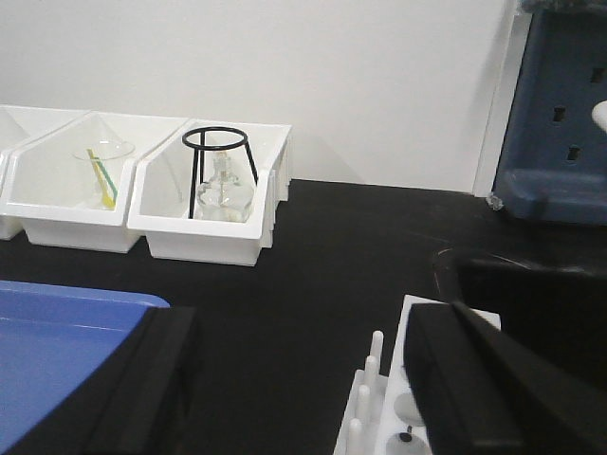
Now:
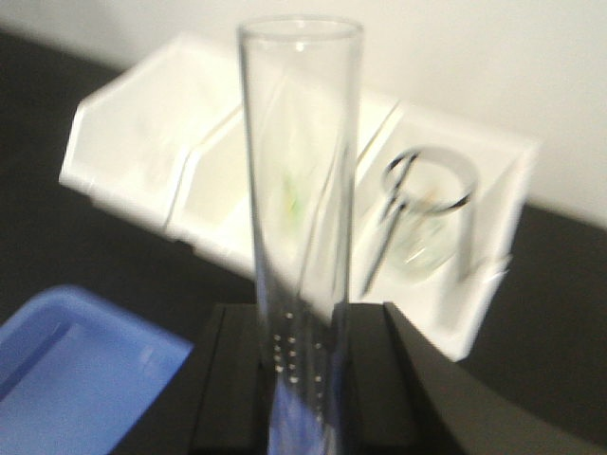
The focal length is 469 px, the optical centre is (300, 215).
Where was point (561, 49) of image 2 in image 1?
[307, 49]
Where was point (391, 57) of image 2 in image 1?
[198, 77]
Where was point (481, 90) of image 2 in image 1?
[267, 91]
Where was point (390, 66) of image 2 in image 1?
[199, 85]
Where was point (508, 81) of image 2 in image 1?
[282, 80]
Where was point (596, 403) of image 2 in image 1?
[382, 265]
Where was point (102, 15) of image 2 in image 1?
out of view
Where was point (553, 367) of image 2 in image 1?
[350, 253]
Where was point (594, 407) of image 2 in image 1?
[381, 267]
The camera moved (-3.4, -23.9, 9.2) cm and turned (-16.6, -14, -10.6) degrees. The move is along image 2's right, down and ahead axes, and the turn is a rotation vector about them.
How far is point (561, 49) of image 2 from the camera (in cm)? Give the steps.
In image 1: (307, 49)
Lens distortion: small
Without the rotation = (307, 49) rotated by (16.6, 14, 10.6) degrees = (488, -122)
Shift in y = -122 - 49 = -171 px
Pixels from centre = -122 - 215 = -337 px
Depth = (focal length * move down - pixels from centre * move ahead) / shift = (469 * (-23.9) - (-337) * 9.2) / (-171) = (-11209.1 - (-3100.4)) / (-171) = -8108.7 / (-171) = 47.4 cm
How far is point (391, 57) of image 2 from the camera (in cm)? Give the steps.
In image 1: (198, 77)
Lens distortion: small
Without the rotation = (198, 77) rotated by (16.6, 14, 10.6) degrees = (352, -94)
Shift in y = -94 - 57 = -151 px
Pixels from centre = -94 - 215 = -309 px
Depth = (focal length * move down - pixels from centre * move ahead) / shift = (469 * (-23.9) - (-309) * 9.2) / (-151) = (-11209.1 - (-2842.8)) / (-151) = -8366.3 / (-151) = 55.4 cm
